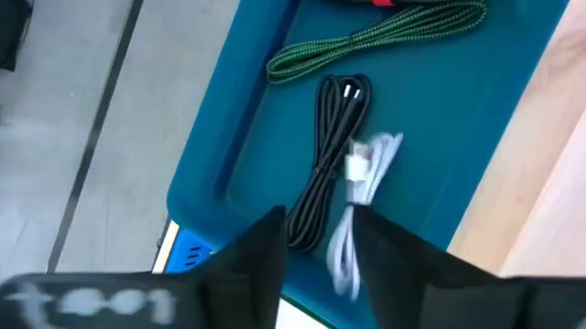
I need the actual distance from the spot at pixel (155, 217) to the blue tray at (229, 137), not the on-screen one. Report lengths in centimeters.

130.1 centimeters

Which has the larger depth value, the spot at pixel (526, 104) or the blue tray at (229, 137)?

the blue tray at (229, 137)

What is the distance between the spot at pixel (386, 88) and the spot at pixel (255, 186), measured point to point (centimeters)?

13.9 centimeters

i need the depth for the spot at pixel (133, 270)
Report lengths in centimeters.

141.9 centimeters

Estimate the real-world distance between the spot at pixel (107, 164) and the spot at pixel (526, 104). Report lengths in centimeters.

172.3 centimeters

